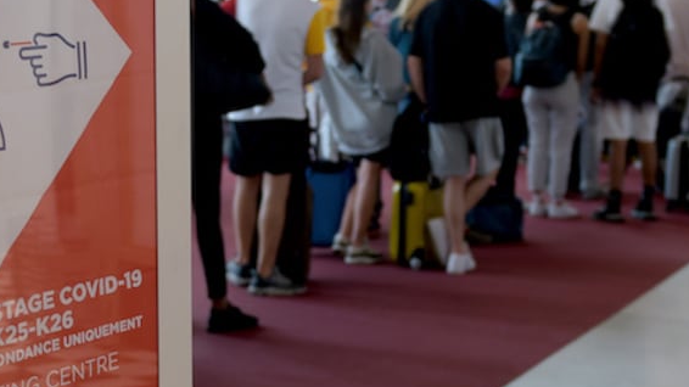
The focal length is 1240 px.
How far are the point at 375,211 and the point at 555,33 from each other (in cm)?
160

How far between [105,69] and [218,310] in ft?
11.8

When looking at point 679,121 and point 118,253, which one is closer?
point 118,253

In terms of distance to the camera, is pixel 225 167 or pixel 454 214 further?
pixel 225 167

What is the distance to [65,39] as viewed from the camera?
2.00 m

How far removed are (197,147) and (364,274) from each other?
6.28ft

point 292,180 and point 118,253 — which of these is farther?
point 292,180

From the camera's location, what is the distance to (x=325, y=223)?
7.60 m

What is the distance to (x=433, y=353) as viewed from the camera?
211 inches

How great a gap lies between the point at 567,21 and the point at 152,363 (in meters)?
6.08

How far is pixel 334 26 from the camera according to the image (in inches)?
266

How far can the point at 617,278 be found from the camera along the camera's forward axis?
22.7 feet

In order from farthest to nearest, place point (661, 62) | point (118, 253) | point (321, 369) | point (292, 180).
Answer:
point (661, 62) > point (292, 180) > point (321, 369) > point (118, 253)

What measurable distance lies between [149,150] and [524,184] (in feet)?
27.6

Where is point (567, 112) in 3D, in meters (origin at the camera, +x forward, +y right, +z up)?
(8.30, 1.49, 0.54)

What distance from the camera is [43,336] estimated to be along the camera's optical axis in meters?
2.04

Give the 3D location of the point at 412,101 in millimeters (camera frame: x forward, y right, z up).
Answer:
(7149, 388, 530)

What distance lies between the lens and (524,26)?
8.52 metres

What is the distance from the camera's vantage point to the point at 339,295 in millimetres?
6383

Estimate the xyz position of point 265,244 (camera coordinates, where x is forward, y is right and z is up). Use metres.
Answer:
(6.18, -0.39, -0.25)

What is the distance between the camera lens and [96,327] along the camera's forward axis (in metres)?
2.13

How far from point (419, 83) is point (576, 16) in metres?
2.17

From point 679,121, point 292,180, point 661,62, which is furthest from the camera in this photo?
point 679,121
